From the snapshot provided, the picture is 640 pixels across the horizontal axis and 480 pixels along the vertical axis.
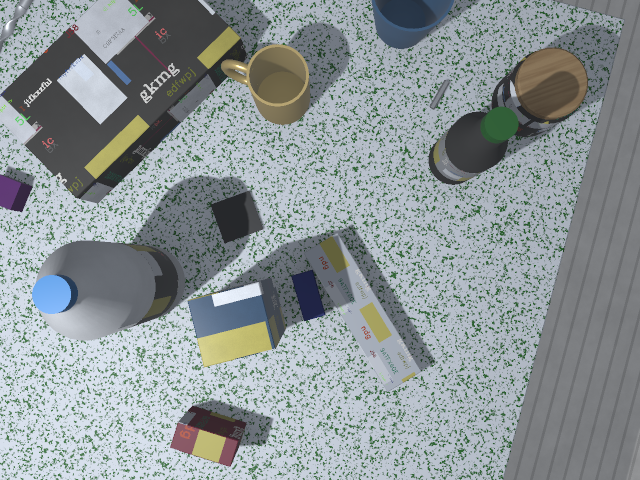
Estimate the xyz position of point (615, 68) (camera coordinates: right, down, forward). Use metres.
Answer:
(0.743, -0.431, 1.803)

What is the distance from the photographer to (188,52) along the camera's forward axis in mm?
791

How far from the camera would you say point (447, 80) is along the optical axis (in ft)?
2.849

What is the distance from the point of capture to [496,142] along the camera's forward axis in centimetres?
64.7

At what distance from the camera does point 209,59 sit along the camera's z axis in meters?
0.790

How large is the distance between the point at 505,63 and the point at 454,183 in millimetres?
162

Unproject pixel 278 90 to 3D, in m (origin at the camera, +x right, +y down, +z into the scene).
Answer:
(-0.050, -0.180, 0.864)

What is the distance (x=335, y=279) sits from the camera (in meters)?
0.821

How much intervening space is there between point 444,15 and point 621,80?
122.5cm

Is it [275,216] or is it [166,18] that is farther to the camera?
[275,216]

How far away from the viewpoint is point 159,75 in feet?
2.591

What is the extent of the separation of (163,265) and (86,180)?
0.130 m

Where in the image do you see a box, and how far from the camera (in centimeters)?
[237,321], 65.5 centimeters

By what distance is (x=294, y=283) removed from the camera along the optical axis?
83.7 cm

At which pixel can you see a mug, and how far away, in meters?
(275,82), 0.864 meters

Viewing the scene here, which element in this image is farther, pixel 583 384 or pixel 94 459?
pixel 583 384

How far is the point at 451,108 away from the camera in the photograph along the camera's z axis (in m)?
0.867

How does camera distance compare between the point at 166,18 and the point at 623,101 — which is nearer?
the point at 166,18

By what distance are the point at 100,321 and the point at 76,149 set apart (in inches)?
10.24
